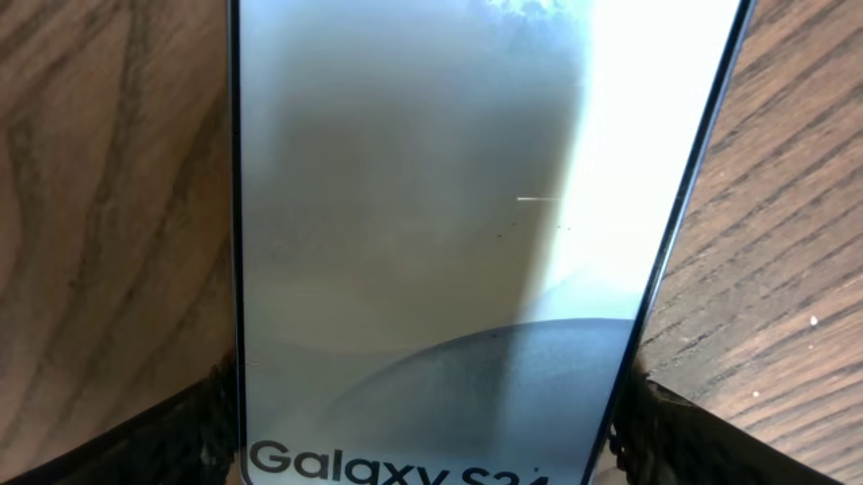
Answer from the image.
How far is the phone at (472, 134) from my fingertips? Tell me briefly. Answer: Estimated at 59 millimeters.
